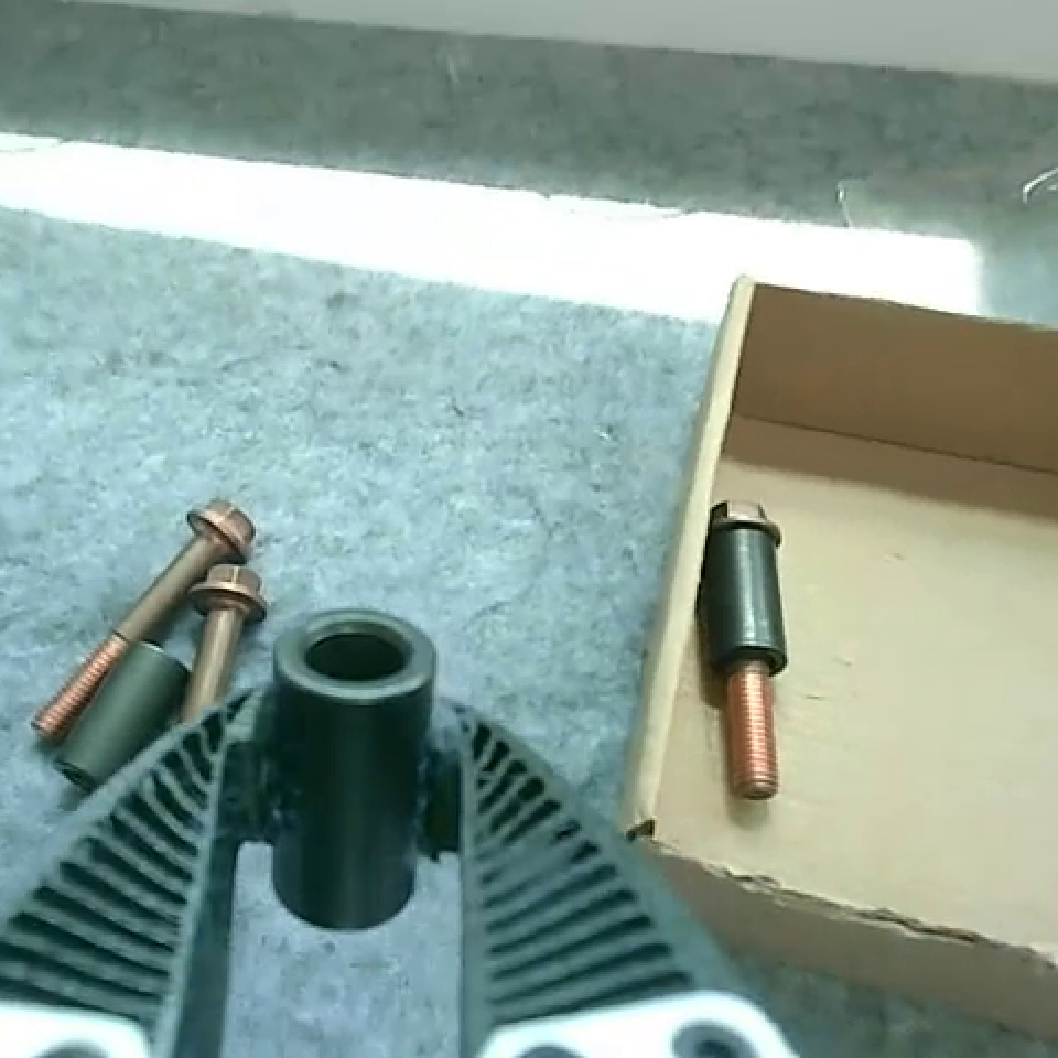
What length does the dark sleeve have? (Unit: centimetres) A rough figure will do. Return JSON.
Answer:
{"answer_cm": 4}
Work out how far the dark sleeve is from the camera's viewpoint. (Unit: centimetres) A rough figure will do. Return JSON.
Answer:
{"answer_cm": 11}
